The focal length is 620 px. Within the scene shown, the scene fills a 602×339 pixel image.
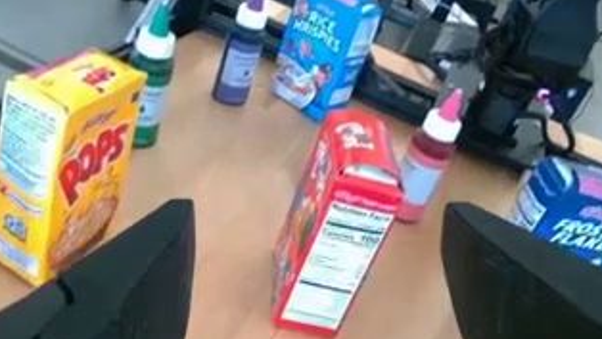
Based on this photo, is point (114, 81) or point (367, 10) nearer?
point (114, 81)

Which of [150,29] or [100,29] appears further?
[100,29]

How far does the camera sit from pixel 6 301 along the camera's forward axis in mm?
347

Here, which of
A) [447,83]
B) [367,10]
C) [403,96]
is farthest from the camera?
[447,83]

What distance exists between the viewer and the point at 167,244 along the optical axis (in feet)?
0.283

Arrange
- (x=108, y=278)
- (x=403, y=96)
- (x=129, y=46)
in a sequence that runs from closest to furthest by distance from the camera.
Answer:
(x=108, y=278) → (x=129, y=46) → (x=403, y=96)

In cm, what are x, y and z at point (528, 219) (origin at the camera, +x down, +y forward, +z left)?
(3.2, 42.0, -14.8)

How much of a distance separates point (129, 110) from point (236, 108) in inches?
9.81

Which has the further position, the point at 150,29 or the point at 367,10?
the point at 367,10

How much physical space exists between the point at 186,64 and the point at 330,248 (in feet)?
1.154

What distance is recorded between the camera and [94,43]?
232.7cm

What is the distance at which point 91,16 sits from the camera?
2.503 m

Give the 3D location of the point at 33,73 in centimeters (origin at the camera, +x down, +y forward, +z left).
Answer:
(-4.9, 30.9, 13.7)

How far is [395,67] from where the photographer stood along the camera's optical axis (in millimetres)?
804

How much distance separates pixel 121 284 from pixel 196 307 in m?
0.327

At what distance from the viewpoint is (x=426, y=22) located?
3.175 m

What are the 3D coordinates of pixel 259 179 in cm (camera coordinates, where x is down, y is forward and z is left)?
(0.7, 51.9, 3.5)

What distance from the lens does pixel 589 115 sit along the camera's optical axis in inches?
126.92

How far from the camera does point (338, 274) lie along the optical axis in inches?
14.56

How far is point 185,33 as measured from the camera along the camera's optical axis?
71.9 centimetres

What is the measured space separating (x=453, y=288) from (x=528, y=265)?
0.078 feet

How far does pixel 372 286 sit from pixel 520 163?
28.0 cm

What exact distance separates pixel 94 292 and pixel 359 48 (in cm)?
54.7
